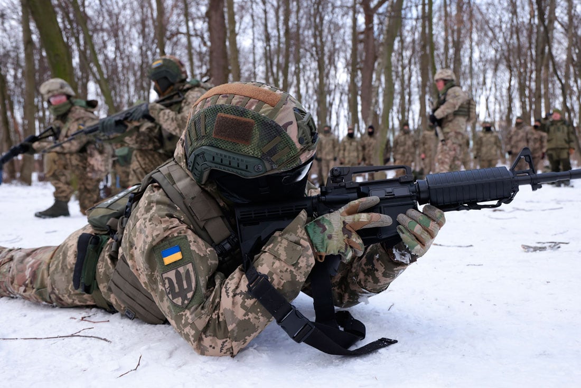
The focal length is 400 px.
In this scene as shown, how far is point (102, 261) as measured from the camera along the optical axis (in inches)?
87.4

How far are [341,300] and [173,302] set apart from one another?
95 cm

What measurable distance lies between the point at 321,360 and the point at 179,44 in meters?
21.1

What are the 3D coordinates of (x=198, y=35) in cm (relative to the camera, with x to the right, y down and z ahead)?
(-288, -496, 1239)

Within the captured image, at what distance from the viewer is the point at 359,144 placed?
50.4 ft

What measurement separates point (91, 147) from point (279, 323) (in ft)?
19.7

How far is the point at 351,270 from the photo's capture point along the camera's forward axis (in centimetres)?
216

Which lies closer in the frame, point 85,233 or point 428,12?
point 85,233

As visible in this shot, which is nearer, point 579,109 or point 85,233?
point 85,233

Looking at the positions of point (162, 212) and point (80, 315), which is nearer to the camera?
point (162, 212)

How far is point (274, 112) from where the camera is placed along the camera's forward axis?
167 cm

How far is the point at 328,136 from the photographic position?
15.7 m

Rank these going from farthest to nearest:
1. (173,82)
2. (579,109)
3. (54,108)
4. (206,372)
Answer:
(579,109) → (54,108) → (173,82) → (206,372)

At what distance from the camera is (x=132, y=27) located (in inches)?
727

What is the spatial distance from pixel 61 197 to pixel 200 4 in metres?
10.7

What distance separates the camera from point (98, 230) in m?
2.36

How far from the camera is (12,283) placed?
249 centimetres

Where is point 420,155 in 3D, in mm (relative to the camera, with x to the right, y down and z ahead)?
(5401, -1584, 16500)

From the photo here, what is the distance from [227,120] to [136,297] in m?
1.05

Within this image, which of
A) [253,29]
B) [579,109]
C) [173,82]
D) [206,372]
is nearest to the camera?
[206,372]

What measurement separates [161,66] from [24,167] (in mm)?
12535

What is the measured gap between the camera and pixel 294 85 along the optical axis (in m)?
26.2

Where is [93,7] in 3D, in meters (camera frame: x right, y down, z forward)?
(-8.00, -7.56, 16.06)
